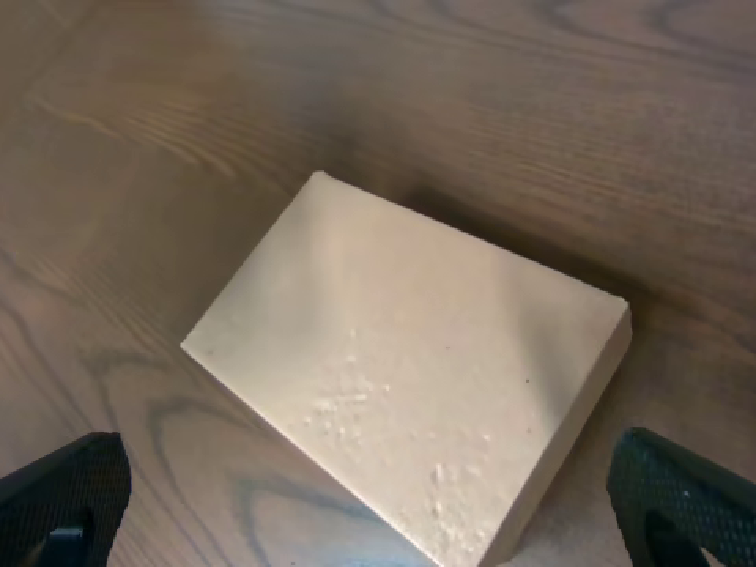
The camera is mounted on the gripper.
Distance from the claw tips to the container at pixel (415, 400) is estimated at 5.5 inches.
